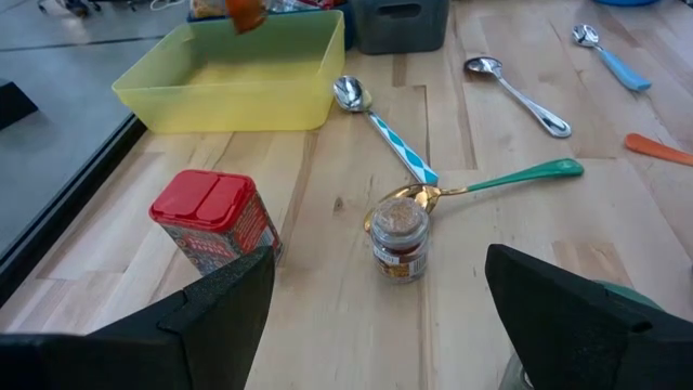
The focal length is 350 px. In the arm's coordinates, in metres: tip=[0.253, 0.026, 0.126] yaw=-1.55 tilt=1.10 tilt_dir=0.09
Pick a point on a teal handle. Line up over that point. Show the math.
Teal handle: at (561, 168)
Where the gripper would land: (399, 387)
Error right in the image ≈ 0.155 m
Error up in the image ≈ 0.163 m
Image right, in the arm's axes = (cos(yaw), sin(yaw)) = (cos(-1.55), sin(-1.55)) = (0.021, -1.000)
Image up, in the arm's axes = (-sin(yaw), cos(yaw)) = (1.000, 0.021)
Move = error right · image right + error up · image up = 0.155 · (0.021, -1.000) + 0.163 · (1.000, 0.021) = (0.166, -0.152) m
Goal = tip + move = (0.253, 0.026) + (0.166, -0.152) = (0.419, -0.126) m
Distance to move = √(0.166² + (-0.152)²) = 0.225 m
Lined up before the move (within 0.02 m)? 0.225 ≥ 0.02, so no
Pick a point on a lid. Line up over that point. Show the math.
Lid: at (203, 198)
Where the gripper would land: (399, 387)
Error right in the image ≈ -0.117 m
Error up in the image ≈ 0.097 m
Image right, in the arm's axes = (cos(yaw), sin(yaw)) = (cos(-1.55), sin(-1.55)) = (0.021, -1.000)
Image up, in the arm's axes = (-sin(yaw), cos(yaw)) = (1.000, 0.021)
Move = error right · image right + error up · image up = -0.117 · (0.021, -1.000) + 0.097 · (1.000, 0.021) = (0.095, 0.119) m
Goal = tip + move = (0.253, 0.026) + (0.095, 0.119) = (0.348, 0.145) m
Distance to move = √(0.095² + 0.119²) = 0.152 m
Lined up before the move (within 0.02 m)? 0.152 ≥ 0.02, so no
